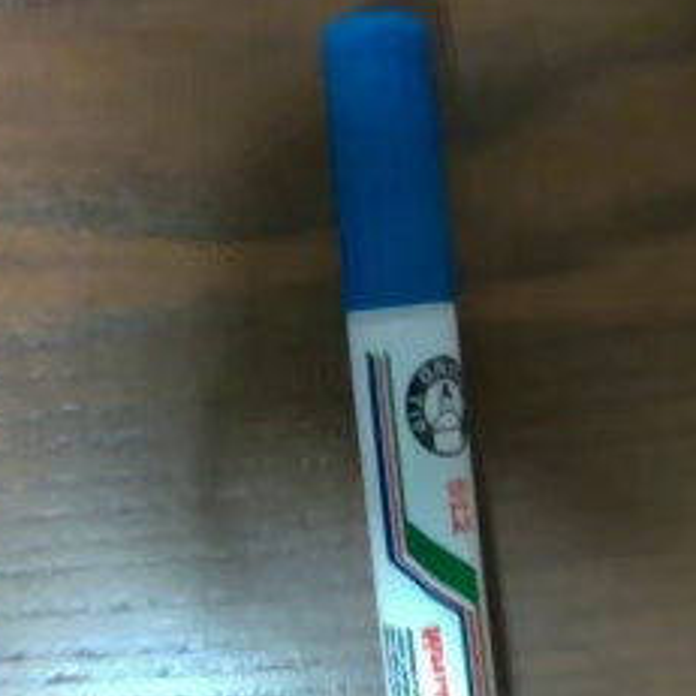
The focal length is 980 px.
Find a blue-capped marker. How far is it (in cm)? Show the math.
Position in the image: (387, 131)
Edges: (366, 493), (471, 483)
Apparent size = sqrt((471 - 366)^2 + (493 - 483)^2) = 105 px
Physical size ≈ 1.4 cm
Distance = focal length * physical size / apparent size = 980 * 1.4 / 105 = 13.1 cm
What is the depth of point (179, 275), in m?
0.142
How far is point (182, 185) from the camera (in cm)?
14.1
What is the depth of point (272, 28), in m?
0.140
